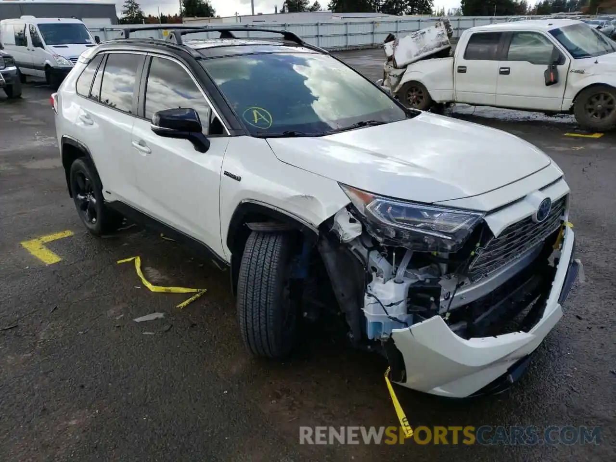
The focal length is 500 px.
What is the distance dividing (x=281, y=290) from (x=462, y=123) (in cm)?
180

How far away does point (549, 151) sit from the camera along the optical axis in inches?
303

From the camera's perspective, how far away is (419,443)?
248 centimetres

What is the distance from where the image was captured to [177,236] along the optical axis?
3562mm

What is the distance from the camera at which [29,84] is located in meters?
18.2

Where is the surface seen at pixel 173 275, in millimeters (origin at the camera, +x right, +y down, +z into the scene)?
(-1128, 371, 4188)

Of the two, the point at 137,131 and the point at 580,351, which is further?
the point at 137,131

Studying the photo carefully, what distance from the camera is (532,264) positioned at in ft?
9.52

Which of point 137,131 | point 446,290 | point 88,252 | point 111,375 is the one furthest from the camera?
point 88,252

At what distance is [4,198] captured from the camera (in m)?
6.21

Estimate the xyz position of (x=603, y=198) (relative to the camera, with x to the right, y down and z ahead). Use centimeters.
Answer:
(334, -37, 562)

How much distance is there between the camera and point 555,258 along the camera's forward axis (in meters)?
2.87

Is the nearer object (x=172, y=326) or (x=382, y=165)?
(x=382, y=165)

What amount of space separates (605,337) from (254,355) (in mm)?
2249

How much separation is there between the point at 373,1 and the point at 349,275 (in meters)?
77.5

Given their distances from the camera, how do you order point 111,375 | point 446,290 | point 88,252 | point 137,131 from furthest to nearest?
point 88,252
point 137,131
point 111,375
point 446,290

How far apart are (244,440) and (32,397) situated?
50.2 inches

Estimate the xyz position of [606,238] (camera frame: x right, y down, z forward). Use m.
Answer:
(2.76, 0.07, 4.60)

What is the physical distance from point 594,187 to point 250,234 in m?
4.92

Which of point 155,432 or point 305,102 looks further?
point 305,102

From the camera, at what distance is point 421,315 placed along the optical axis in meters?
2.27

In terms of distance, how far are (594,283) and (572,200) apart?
204cm

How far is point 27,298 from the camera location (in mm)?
3875
